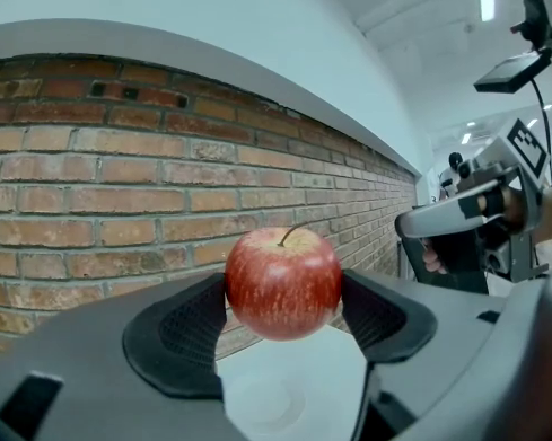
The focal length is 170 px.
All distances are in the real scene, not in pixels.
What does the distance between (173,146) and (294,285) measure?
36.7 cm

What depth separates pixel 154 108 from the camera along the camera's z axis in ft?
0.883

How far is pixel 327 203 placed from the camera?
0.620 m

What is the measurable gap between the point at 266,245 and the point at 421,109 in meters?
3.265

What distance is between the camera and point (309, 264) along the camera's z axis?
0.083 m

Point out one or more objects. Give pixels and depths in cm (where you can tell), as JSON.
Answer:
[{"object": "apple", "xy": [283, 281], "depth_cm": 7.8}, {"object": "plate", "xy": [265, 404]}]

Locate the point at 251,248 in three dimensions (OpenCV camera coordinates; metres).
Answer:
(-0.013, 0.015, 0.090)

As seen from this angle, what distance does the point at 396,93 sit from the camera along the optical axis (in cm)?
140.7

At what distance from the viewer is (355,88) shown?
1.840 feet

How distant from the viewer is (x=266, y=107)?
0.446 metres

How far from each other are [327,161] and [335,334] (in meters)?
0.589

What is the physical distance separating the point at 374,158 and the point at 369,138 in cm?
33.2

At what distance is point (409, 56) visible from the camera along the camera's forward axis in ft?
4.136

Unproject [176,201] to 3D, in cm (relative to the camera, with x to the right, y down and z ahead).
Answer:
(-20.0, -3.4, 31.7)

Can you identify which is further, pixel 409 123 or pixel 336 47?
pixel 409 123

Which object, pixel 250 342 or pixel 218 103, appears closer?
pixel 218 103

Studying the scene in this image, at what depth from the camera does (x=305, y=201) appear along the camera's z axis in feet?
1.784

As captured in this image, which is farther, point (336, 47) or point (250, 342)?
point (336, 47)
